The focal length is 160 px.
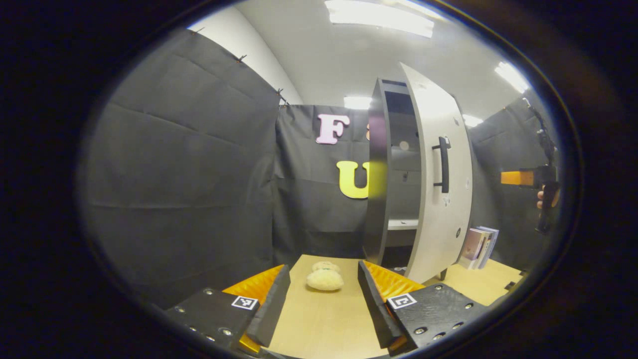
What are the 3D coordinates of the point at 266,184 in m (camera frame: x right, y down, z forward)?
(-0.415, 0.028, 1.220)

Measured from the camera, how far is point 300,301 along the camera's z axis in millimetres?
449

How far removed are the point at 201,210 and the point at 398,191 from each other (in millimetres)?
1025

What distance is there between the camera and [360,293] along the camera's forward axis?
0.505m

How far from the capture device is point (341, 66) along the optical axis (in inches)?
75.61

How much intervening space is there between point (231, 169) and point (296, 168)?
1.848 ft

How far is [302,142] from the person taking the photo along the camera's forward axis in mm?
1382

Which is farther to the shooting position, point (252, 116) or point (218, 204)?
point (252, 116)

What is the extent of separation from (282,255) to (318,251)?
12.35 inches

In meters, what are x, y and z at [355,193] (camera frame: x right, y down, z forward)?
(0.292, 0.107, 1.264)

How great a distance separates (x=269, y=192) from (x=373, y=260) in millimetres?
969

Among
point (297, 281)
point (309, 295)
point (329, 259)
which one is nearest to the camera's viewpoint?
point (309, 295)

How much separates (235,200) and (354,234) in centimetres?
91.0

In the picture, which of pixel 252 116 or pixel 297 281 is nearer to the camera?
pixel 297 281

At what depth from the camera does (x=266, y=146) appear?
123.0cm

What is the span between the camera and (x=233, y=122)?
84.4 cm

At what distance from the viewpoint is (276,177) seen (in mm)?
1302

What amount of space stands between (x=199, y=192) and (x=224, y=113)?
21.04 inches

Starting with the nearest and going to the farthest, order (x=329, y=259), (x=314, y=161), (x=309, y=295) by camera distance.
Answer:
(x=309, y=295), (x=329, y=259), (x=314, y=161)

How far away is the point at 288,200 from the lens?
1.247 meters

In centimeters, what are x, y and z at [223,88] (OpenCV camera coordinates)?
(-58.5, -64.4, 68.1)

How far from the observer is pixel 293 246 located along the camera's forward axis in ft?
3.920

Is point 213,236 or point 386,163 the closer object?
point 386,163
